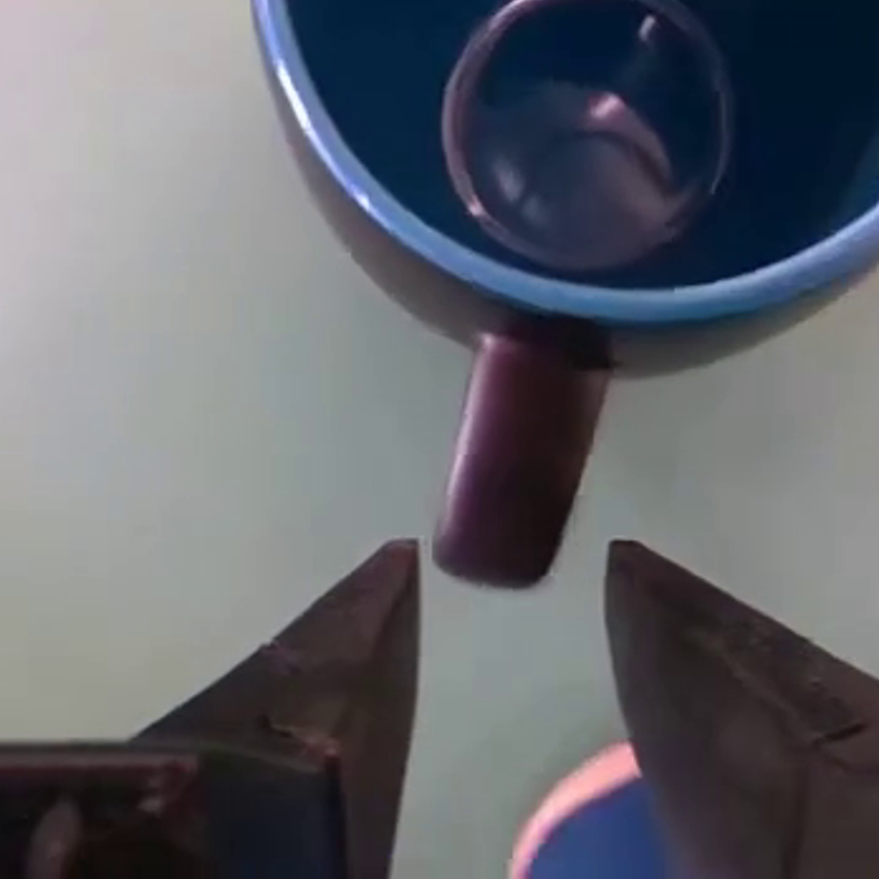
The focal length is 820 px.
Find the gripper displacement, left-right and up-down in the camera view, that aligns it with the dark navy ceramic mug at [620, 150]. Report lengths in millimetres.
29 right / 52 up
how far do the fingers have to go forward to get to the dark navy ceramic mug at [620, 150]
Report lengths in millimetres. Number only.
94
